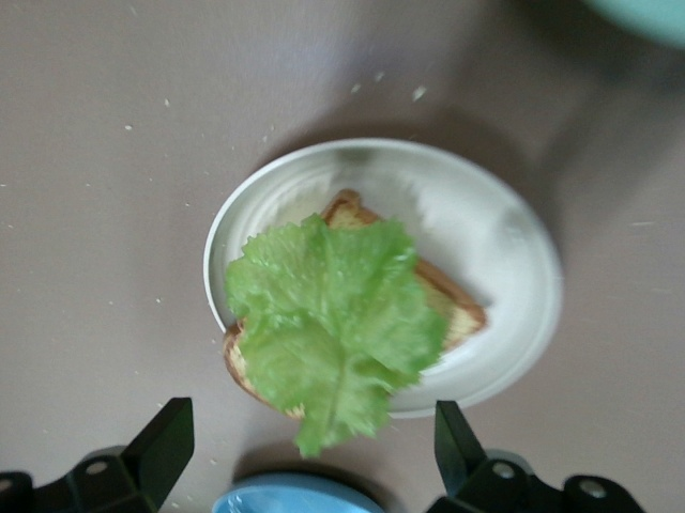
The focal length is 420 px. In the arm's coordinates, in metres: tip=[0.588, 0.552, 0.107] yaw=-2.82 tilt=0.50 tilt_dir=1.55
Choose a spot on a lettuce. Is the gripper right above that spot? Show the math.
Lettuce: at (331, 310)
Going straight down, the gripper lands at: (339, 327)
Error right in the picture ≈ -0.005 m
Error up in the picture ≈ 0.008 m
Picture right, in the arm's axes = (cos(yaw), sin(yaw)) = (cos(-2.82), sin(-2.82)) = (-0.949, -0.316)
Picture up, in the arm's axes = (-sin(yaw), cos(yaw)) = (0.316, -0.949)
Move = error right · picture right + error up · picture up = -0.005 · (-0.949, -0.316) + 0.008 · (0.316, -0.949) = (0.007, -0.006) m
New position = tip + move = (0.588, 0.552) + (0.007, -0.006) = (0.595, 0.546) m
Length of the move = √(0.007² + (-0.006)²) = 0.009 m
Lined up (within 0.02 m)? 0.009 < 0.02, so yes
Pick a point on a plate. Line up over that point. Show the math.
Plate: at (503, 235)
Going straight down, the gripper lands at: (339, 327)
Error right in the picture ≈ 0.080 m
Error up in the picture ≈ 0.027 m
Picture right, in the arm's axes = (cos(yaw), sin(yaw)) = (cos(-2.82), sin(-2.82)) = (-0.949, -0.316)
Picture up, in the arm's axes = (-sin(yaw), cos(yaw)) = (0.316, -0.949)
Move = error right · picture right + error up · picture up = 0.080 · (-0.949, -0.316) + 0.027 · (0.316, -0.949) = (-0.067, -0.051) m
New position = tip + move = (0.588, 0.552) + (-0.067, -0.051) = (0.521, 0.501) m
Length of the move = √((-0.067)² + (-0.051)²) = 0.084 m
Lined up before the move (within 0.02 m)? 0.084 ≥ 0.02, so no
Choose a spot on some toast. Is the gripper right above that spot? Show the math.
Toast: at (458, 310)
Going straight down, the gripper lands at: (339, 327)
Error right in the picture ≈ 0.062 m
Error up in the picture ≈ -0.017 m, ignoring height (the point only appears above the landing spot because of the viewpoint)
Picture right, in the arm's axes = (cos(yaw), sin(yaw)) = (cos(-2.82), sin(-2.82)) = (-0.949, -0.316)
Picture up, in the arm's axes = (-sin(yaw), cos(yaw)) = (0.316, -0.949)
Move = error right · picture right + error up · picture up = 0.062 · (-0.949, -0.316) + (-0.017) · (0.316, -0.949) = (-0.064, -0.003) m
New position = tip + move = (0.588, 0.552) + (-0.064, -0.003) = (0.524, 0.549) m
Length of the move = √((-0.064)² + (-0.003)²) = 0.064 m
Lined up (within 0.02 m)? 0.064 ≥ 0.02, so no
